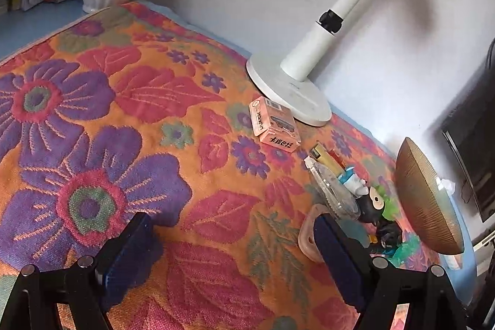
> Quick check: width of the pink card box located at (274, 124)? No need to be exact. Tell me briefly.
Just about 6 centimetres.
